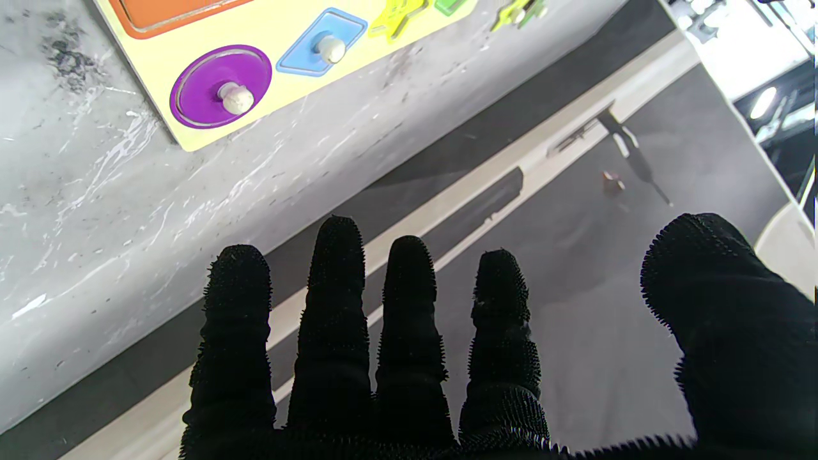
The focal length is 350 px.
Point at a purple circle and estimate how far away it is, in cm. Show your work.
Location: (237, 62)
Endpoints: (174, 115), (267, 58)
Size in pixels = sqrt((267 - 174)^2 + (115 - 58)^2) = 109 px
Actual size: about 4.8 cm
Distance = focal length * actual size / size in pixels = 350 * 4.8 / 109 = 15.4 cm
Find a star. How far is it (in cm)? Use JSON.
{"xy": [390, 29], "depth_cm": 21.2}
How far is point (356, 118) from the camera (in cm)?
30.2
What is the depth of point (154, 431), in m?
0.39
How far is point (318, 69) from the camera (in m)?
0.20
